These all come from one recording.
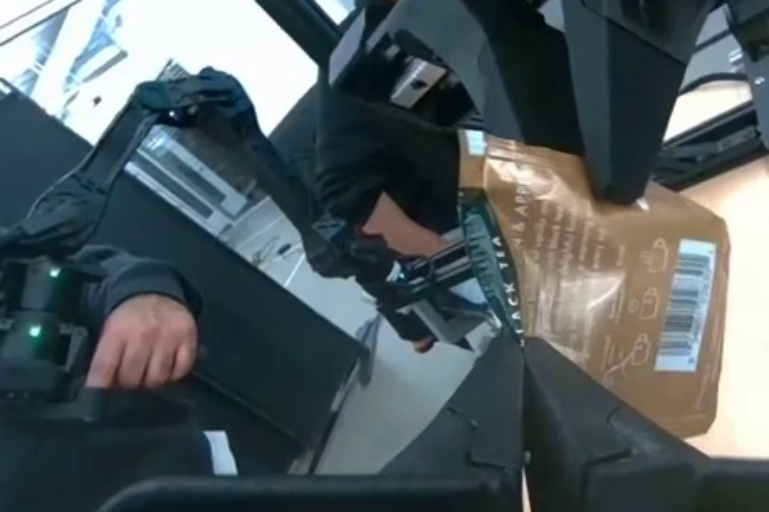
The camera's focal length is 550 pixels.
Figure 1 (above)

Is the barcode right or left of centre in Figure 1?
right

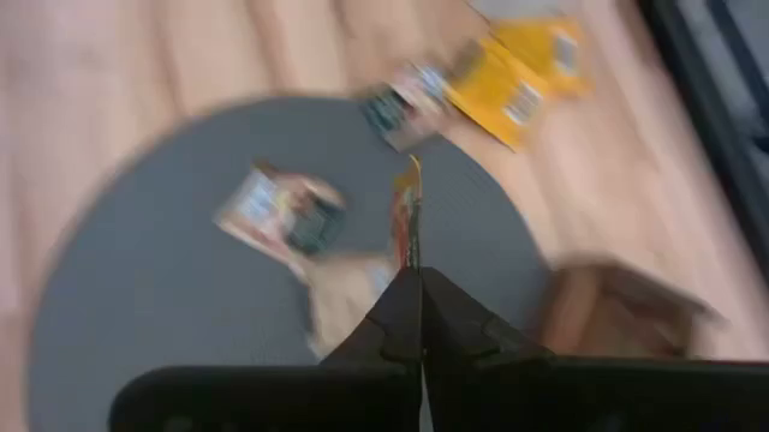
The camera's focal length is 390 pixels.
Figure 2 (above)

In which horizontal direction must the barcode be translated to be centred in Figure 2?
left

